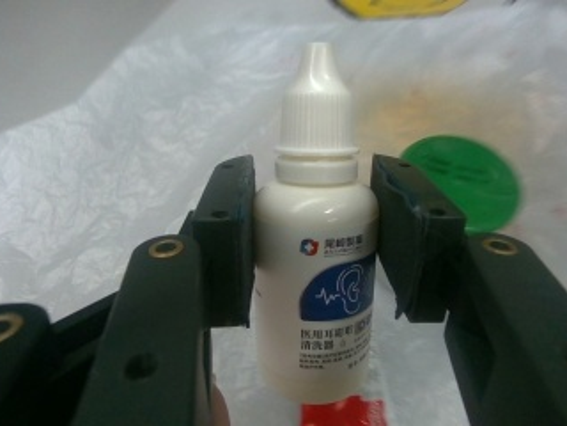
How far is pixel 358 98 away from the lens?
21.2 cm

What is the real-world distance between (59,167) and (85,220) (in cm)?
3.7

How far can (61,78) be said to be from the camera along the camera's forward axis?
0.220 m

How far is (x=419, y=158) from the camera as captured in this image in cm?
12.7

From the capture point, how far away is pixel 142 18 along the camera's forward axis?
24.8 cm

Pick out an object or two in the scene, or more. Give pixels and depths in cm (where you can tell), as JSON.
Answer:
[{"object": "crinkled clear plastic bag", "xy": [77, 178]}, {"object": "round green lid", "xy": [461, 181], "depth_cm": 12.1}, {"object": "small white dropper bottle", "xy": [318, 258], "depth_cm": 8.1}]

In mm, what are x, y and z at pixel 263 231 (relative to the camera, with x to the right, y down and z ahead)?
(-5, 4, 87)

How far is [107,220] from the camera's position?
171 millimetres

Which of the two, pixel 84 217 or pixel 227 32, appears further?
pixel 227 32

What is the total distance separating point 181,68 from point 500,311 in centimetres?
21.9

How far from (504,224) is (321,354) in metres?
0.069

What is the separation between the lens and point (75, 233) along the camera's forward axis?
6.62 inches

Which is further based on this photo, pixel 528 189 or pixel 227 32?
pixel 227 32

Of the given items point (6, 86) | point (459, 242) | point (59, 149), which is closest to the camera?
point (459, 242)

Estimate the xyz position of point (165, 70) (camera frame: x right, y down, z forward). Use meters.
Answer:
(-0.069, -0.083, 0.225)

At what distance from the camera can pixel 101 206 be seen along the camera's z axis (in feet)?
0.575

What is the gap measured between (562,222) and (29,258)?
233mm

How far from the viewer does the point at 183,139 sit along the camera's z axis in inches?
7.75
